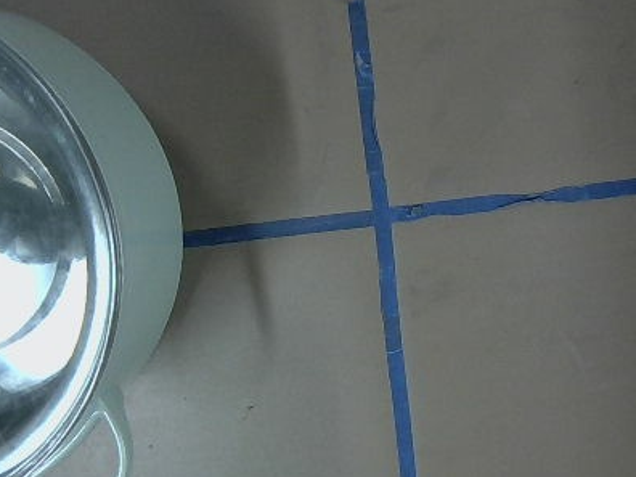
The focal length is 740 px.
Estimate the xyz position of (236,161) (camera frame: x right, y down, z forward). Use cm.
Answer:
(-4.8, -4.6, 44.3)

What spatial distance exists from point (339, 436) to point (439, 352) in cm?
8.2

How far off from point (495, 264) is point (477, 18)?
146 millimetres

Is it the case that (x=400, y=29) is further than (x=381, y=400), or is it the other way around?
(x=381, y=400)

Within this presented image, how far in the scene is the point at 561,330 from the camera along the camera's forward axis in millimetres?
451

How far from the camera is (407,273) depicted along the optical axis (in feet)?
1.47

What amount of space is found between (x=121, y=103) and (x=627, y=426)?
35.9cm

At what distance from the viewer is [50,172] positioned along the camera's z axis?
1.320 feet

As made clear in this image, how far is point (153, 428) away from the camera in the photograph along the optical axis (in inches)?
18.51

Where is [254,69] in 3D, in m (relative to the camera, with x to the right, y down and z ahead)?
(-0.037, -0.098, 0.435)

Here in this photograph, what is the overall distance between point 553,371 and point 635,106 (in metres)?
0.17

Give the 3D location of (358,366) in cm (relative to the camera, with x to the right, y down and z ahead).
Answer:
(2.5, 7.9, 45.8)

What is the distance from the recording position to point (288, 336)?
457 mm

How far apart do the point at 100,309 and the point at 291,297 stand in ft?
0.47

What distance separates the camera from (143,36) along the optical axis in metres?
0.43

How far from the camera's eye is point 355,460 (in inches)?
18.40

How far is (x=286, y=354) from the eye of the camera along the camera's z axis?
18.06 inches

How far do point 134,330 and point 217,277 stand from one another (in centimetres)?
8.4

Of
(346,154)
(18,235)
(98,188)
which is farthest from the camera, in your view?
(346,154)

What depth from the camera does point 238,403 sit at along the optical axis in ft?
1.52

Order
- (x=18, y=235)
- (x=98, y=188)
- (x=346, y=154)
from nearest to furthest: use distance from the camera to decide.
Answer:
1. (x=98, y=188)
2. (x=18, y=235)
3. (x=346, y=154)

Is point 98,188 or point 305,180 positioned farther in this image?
point 305,180

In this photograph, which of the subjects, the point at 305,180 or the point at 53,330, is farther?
the point at 305,180
